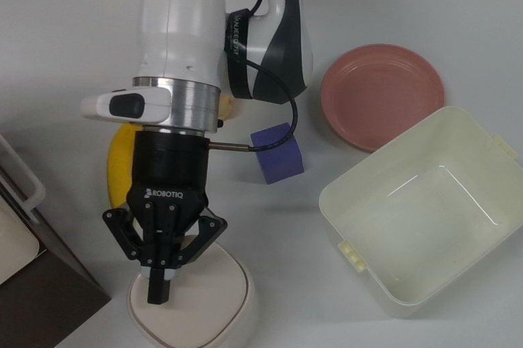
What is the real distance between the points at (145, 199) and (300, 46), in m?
0.241
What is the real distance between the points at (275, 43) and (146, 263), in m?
0.276
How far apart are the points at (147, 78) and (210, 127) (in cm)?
7.9
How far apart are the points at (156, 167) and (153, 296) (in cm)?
13.6
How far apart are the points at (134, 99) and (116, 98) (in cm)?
1.6
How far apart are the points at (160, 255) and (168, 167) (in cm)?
9.4
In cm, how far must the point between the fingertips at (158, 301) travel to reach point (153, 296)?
1.1
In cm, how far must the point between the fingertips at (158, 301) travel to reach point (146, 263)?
4.3
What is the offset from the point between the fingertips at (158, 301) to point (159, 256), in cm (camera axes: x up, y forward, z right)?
4.6, 0.4, -0.1
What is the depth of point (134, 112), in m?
0.575
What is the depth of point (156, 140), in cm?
59.7
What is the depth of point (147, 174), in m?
0.597
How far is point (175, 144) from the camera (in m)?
0.599
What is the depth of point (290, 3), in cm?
68.6
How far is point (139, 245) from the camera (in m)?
0.642
